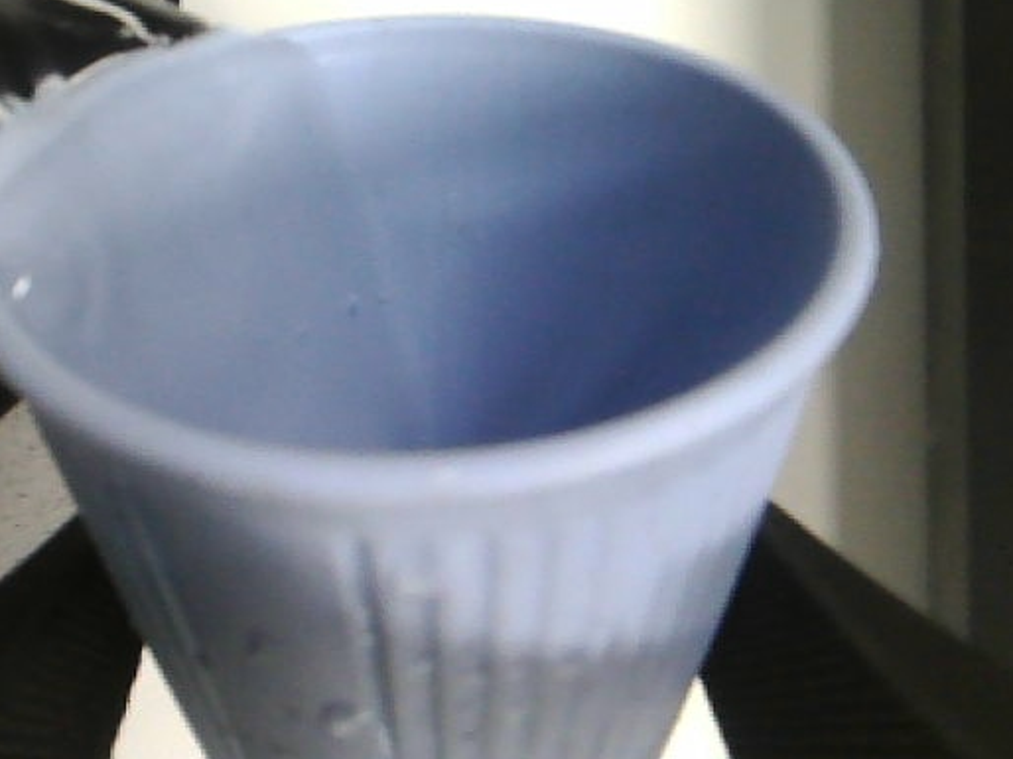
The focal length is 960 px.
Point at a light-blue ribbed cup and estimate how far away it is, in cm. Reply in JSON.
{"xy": [414, 334], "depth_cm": 12.7}
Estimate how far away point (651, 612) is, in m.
0.075
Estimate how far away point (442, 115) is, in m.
0.112
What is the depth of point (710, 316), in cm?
10.2
